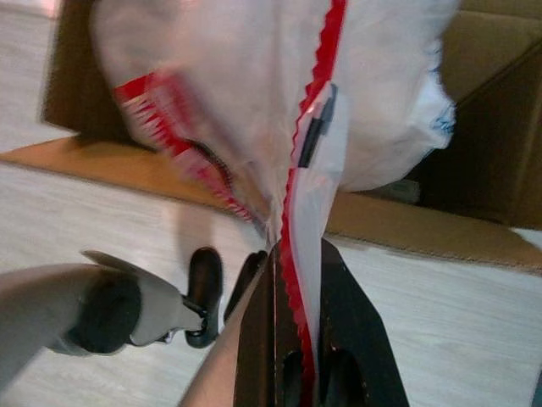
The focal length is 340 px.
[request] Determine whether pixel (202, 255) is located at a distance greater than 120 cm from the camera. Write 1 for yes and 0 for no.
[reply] 0
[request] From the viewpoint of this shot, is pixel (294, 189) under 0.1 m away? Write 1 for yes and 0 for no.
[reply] 1
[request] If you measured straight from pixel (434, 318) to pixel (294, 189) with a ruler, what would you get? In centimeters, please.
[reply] 64 cm.
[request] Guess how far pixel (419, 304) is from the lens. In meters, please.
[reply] 0.61 m.
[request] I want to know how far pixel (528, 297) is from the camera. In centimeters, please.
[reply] 58 cm.
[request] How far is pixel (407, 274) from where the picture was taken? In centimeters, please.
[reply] 62 cm.
